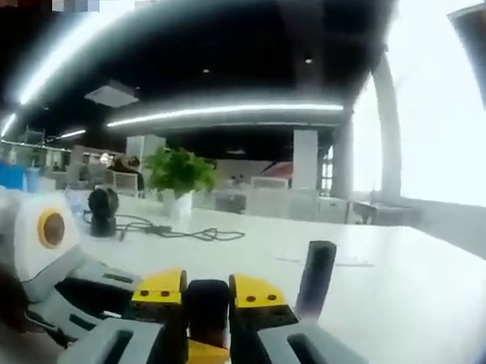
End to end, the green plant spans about 31.5 cm.
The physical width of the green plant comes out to 21.8 cm.
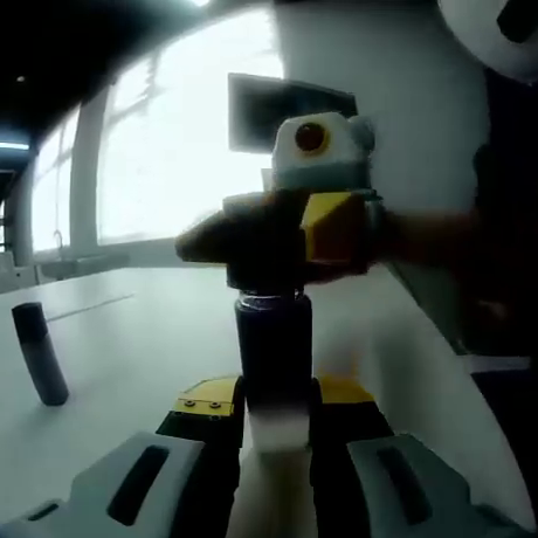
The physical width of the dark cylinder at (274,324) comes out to 2.8 cm.
